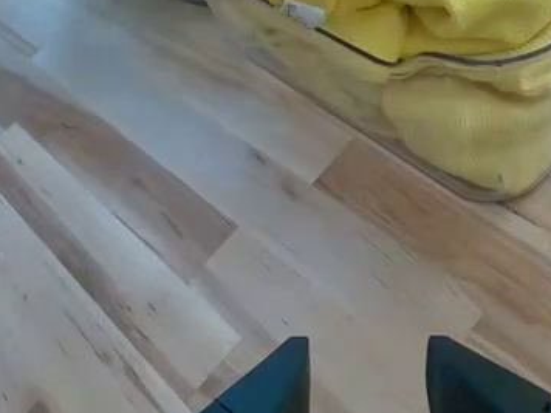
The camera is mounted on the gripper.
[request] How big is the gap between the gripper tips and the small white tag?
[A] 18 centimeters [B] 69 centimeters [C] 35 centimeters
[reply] A
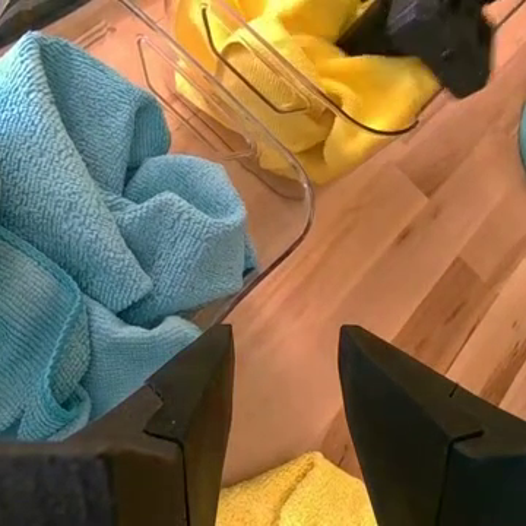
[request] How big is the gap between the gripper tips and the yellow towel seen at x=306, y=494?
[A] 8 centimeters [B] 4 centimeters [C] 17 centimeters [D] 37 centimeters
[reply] C
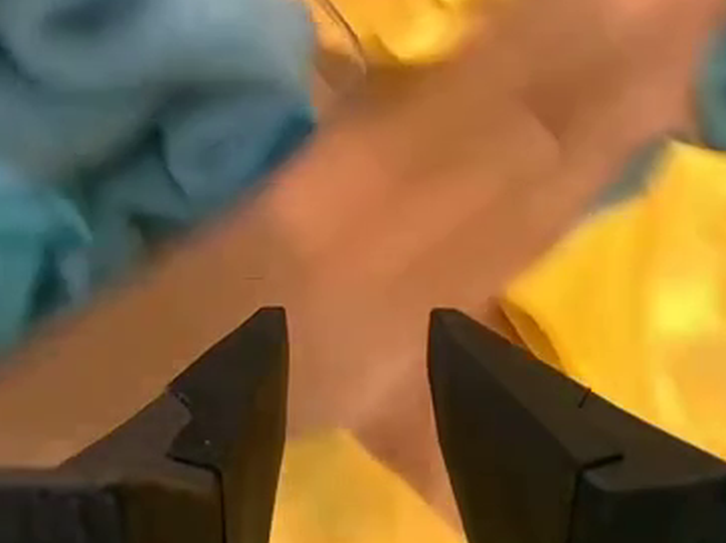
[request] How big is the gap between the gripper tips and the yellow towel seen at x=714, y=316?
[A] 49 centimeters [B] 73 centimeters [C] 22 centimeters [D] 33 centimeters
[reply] C
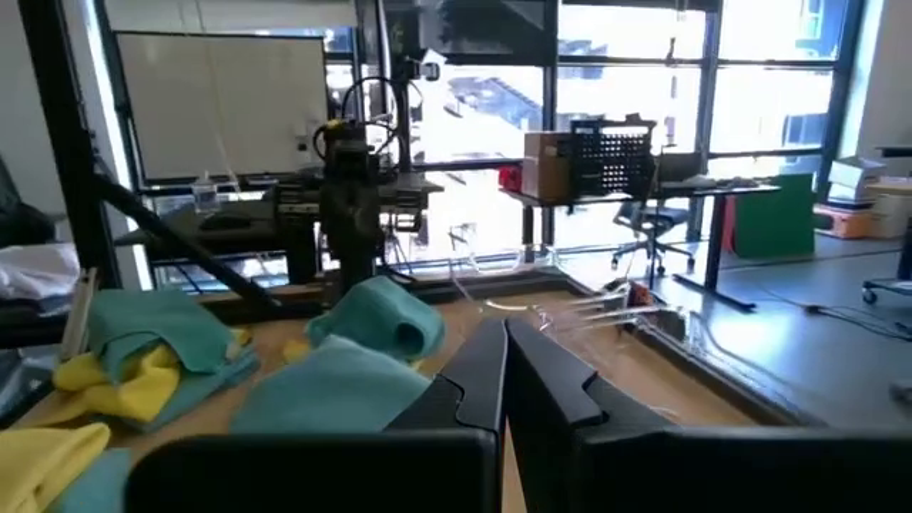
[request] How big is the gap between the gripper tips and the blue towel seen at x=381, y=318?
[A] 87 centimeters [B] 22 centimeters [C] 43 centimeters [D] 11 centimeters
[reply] C
